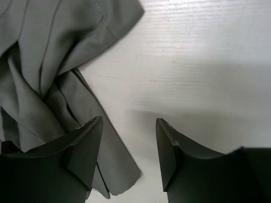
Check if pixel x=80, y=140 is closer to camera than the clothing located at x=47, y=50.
yes

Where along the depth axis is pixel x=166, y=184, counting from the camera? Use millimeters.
101 mm

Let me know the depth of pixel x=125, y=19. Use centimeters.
16.9 cm

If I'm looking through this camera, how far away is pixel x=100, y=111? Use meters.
0.221 m

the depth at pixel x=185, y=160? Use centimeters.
6.6 cm

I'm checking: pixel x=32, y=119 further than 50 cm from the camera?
no

